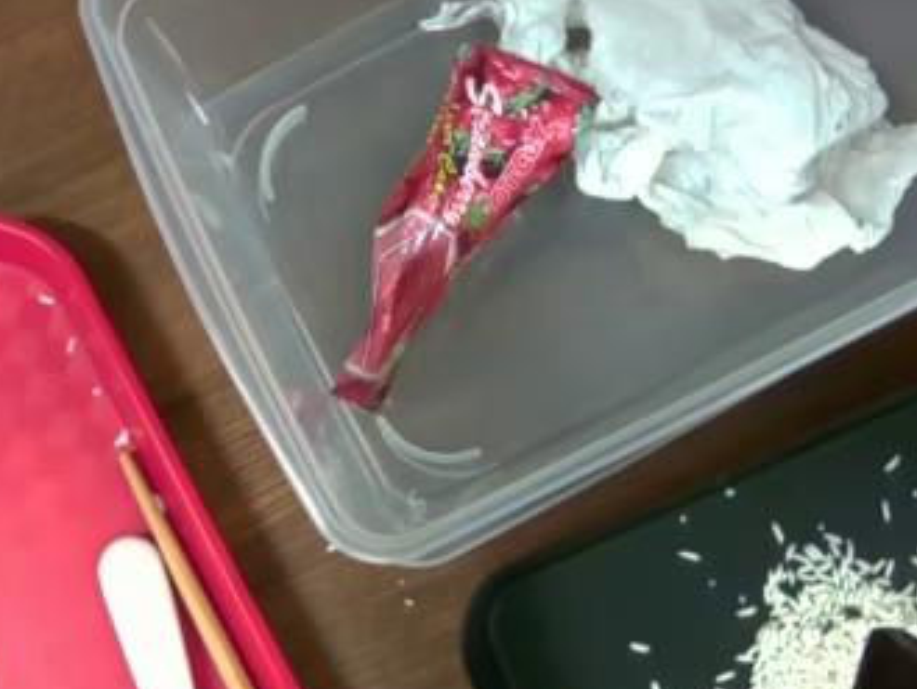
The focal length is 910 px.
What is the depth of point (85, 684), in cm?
30.9
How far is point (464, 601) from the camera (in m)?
0.31
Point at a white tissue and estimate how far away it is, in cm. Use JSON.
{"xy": [745, 140], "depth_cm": 27.4}
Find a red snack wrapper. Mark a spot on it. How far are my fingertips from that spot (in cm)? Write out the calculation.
Where the fingertips would meet: at (416, 670), depth ≈ 9.5 cm
Red snack wrapper: at (517, 107), depth ≈ 31.6 cm
Ahead = object depth - fingertip depth = 31.6 - 9.5 = 22.1 cm
Right of the fingertips ≈ 3.5 cm
Down from the fingertips ≈ -11.5 cm
Straight-line distance = sqrt(ahead^2 + right^2 + down^2) = sqrt(22.1^2 + 3.5^2 + (-11.5)^2) = 25.2 cm
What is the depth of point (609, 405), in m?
0.32
